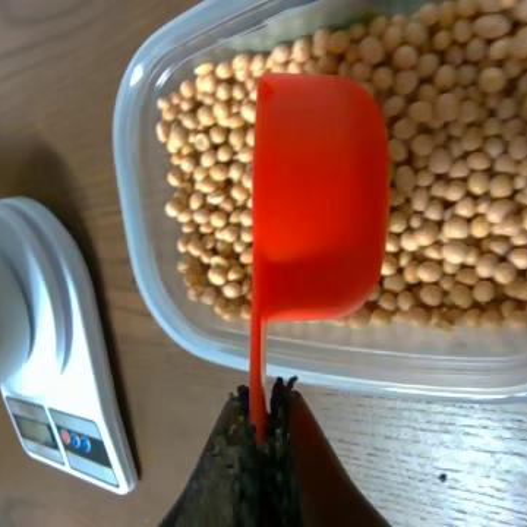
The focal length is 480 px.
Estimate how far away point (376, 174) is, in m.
0.100
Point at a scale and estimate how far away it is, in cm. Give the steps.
Position in the image: (59, 395)
Edge pixels: (8, 199), (85, 480)
Span in the image = √((85 − 8)² + (480 − 199)²) = 291 px
Physical span ≈ 22.2 cm
Distance from the camera = focal length × physical span / span in the image = 480 × 22.2 / 291 = 36.6 cm
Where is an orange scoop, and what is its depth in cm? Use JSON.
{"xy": [319, 151], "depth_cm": 9.7}
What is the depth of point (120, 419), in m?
0.334
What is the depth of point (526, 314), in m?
0.123
